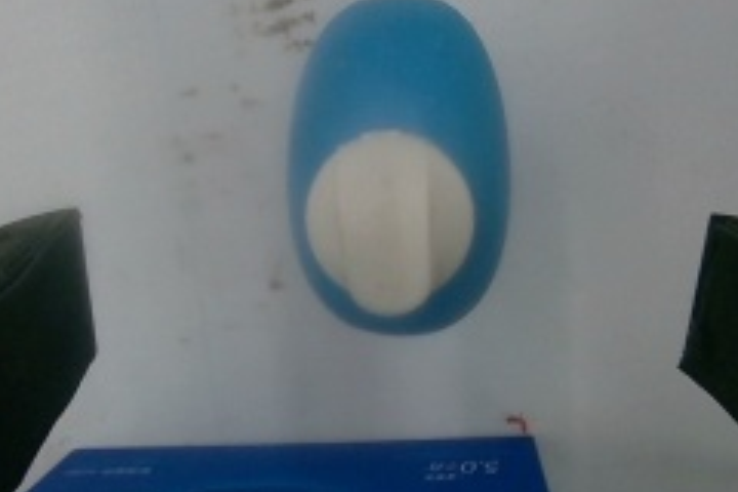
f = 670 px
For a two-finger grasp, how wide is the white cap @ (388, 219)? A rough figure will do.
Looks like 0.03 meters.
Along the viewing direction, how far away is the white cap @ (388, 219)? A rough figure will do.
It's roughly 0.12 meters from the lens.
